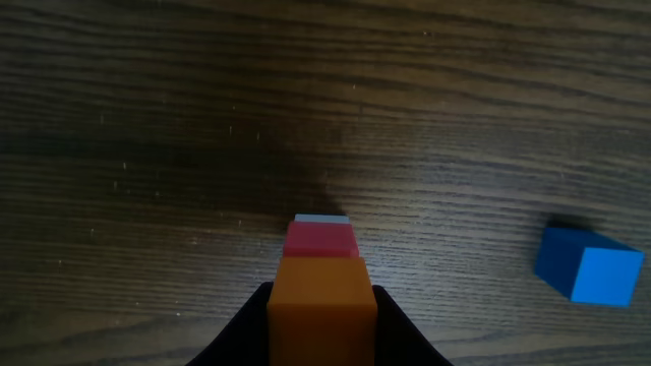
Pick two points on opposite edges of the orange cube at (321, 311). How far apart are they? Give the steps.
Physical span ≈ 2.6 cm
Endpoints: (268, 311), (376, 311)
Apparent span = 376 − 268 = 108 px
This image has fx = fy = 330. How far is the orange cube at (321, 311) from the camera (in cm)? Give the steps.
Distance from the camera = focal length × physical span ÷ apparent span = 330 × 2.6 ÷ 108 = 7.9 cm
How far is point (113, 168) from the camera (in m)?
0.156
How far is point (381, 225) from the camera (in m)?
0.163
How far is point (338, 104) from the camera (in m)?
0.152
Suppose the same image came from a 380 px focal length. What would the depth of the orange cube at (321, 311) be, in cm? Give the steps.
Distance from the camera = focal length × physical span ÷ apparent span = 380 × 2.6 ÷ 108 = 9.1 cm
